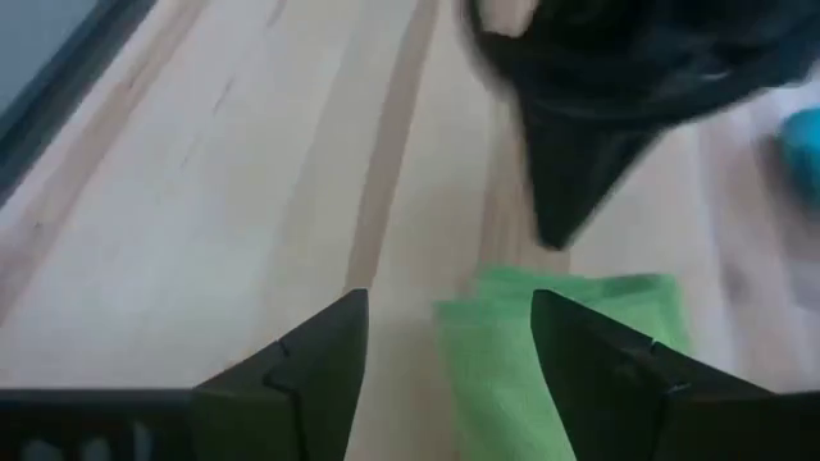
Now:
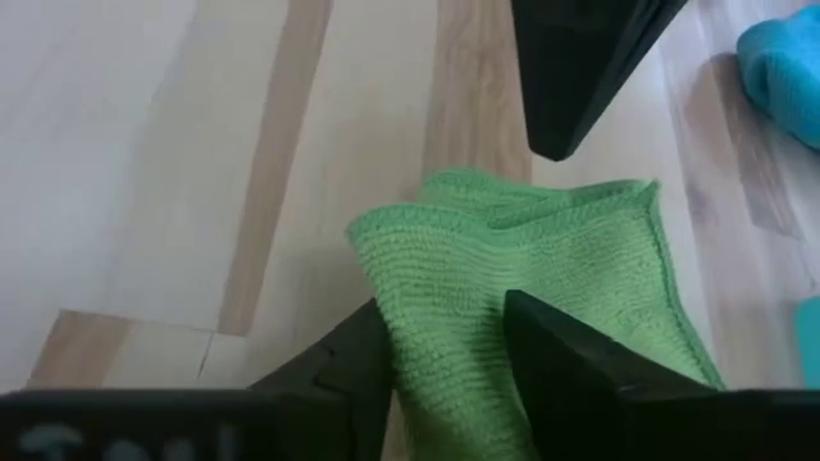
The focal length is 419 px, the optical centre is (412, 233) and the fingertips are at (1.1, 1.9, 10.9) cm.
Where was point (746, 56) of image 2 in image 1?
[787, 142]
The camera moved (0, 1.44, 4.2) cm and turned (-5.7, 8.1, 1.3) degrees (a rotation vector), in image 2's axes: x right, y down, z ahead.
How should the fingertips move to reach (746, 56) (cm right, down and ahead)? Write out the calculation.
Match in image 1: (787, 142)
Lens distortion: small
With the camera's turn undone = (787, 142) rotated by (5.7, -8.1, -1.3) degrees = (697, 102)
Shift in x = 697 - 746 = -49 px
Pixels from centre = 697 - 412 = 285 px
Depth = (focal length * move right - pixels from centre * move ahead) / shift = (419 * 0 - 285 * 4.2) / (-49) = (0 - 1197) / (-49) = -1197 / (-49) = 24.4 cm
Right of the camera ~ 19.7 cm
Down from the camera ~ -10.5 cm
From the fingertips = (right, down, depth) - fingertips = (19.7, -10.5, 24.4) - (1.1, 1.9, 10.9) = (18.6, -12.4, 13.5) cm
If I closed now, would that point be between the fingertips? no
